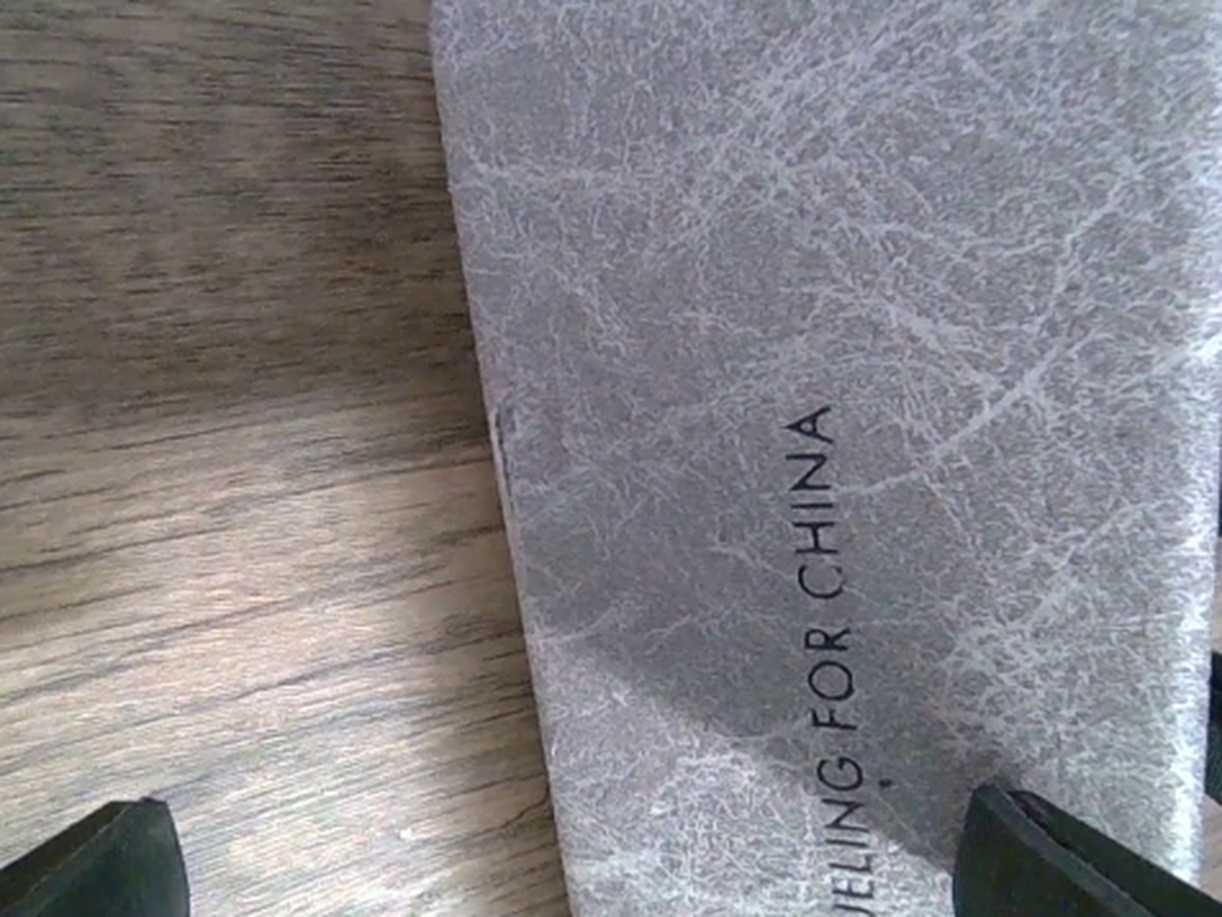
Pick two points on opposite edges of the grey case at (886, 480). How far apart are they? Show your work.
Actual span ≈ 6.9 cm
Opposite edges: (501, 480), (1215, 480)
Span in pixels = 1215 - 501 = 714 px
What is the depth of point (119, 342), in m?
0.12
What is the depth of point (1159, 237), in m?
0.08
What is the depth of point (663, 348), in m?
0.10
